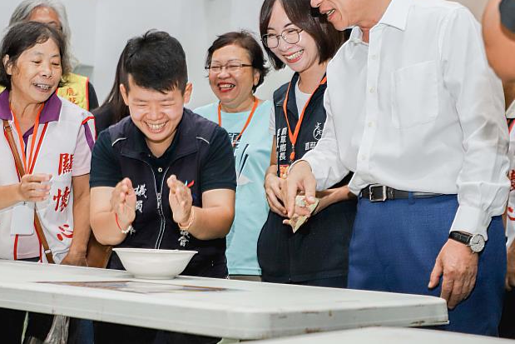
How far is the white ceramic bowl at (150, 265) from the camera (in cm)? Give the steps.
Edge pixels: (113, 249), (197, 253)
Physical size ≈ 18.3 cm
Apparent size = √((197 - 113)² + (253 - 249)²) = 84 px
Focal length ≈ 730 px
Distance = focal length · physical size / apparent size = 730 · 18.3 / 84 = 159.0 cm
